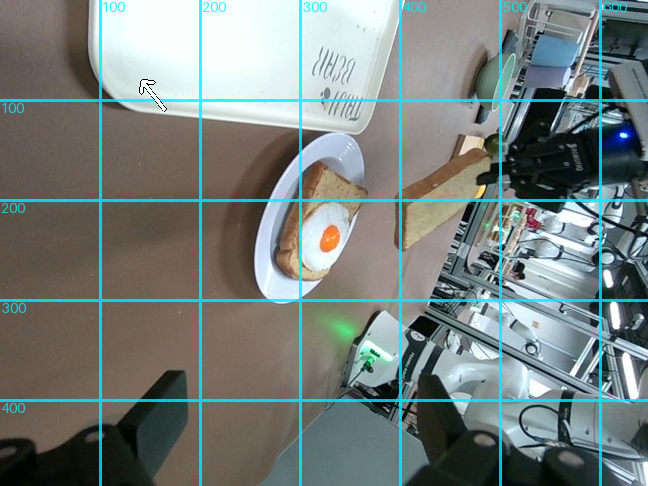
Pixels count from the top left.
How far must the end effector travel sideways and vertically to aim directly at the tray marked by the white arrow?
left: 114 millimetres and up: 164 millimetres
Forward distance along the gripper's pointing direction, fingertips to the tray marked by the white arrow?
111 millimetres
